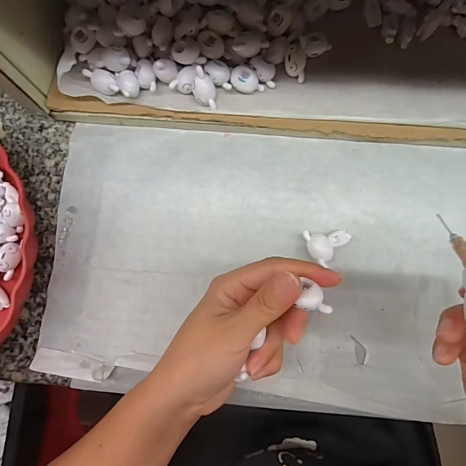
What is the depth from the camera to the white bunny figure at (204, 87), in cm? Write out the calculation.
Opposite edges: (201, 66), (202, 105)
True size parallel to the image plane ≈ 3.2 cm
Apparent size = √((202 - 201)² + (105 - 66)²) = 39 px
Focal length ≈ 330 px
Distance = focal length · true size / apparent size = 330 · 3.2 / 39 = 27.1 cm
